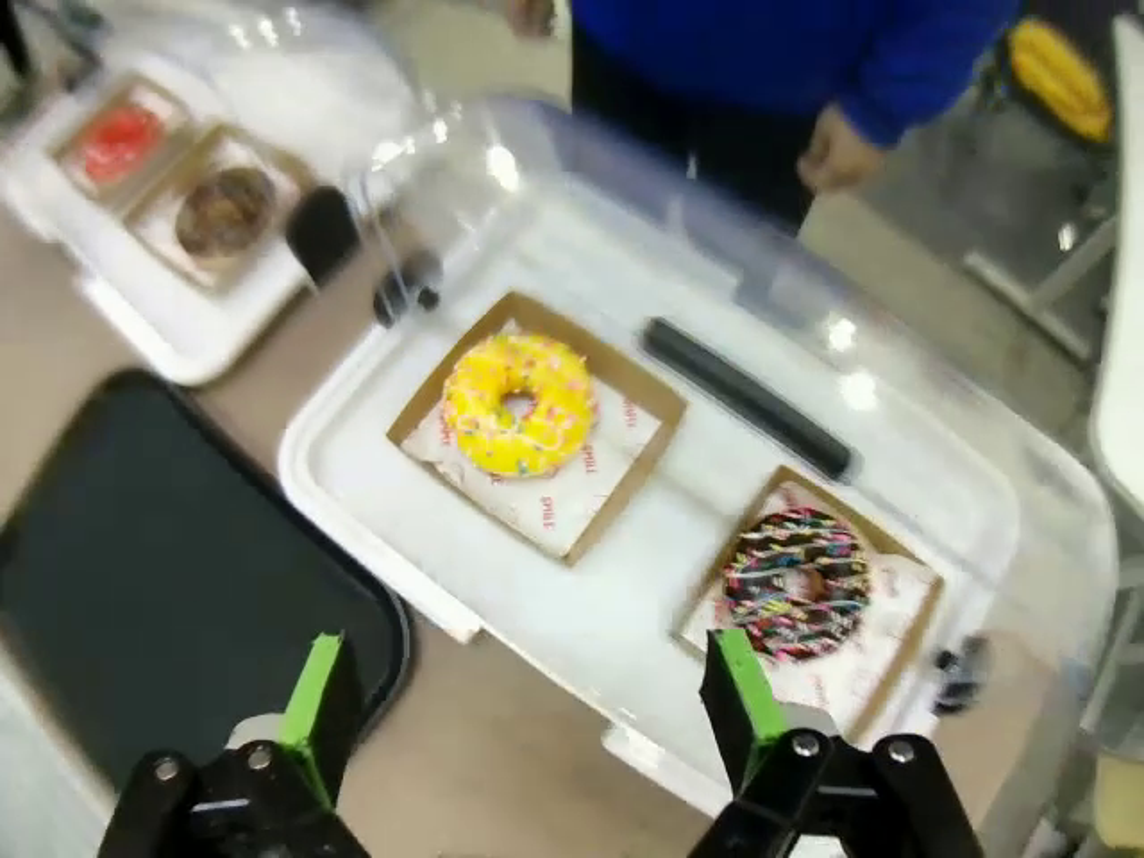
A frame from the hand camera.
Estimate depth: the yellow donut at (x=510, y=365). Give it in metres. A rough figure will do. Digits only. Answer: 0.39
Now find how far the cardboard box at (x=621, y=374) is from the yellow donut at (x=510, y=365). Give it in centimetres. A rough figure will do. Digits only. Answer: 7
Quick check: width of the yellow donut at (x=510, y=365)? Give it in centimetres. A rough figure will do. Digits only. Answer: 9
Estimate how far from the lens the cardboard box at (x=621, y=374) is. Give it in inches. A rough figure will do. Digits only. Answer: 16
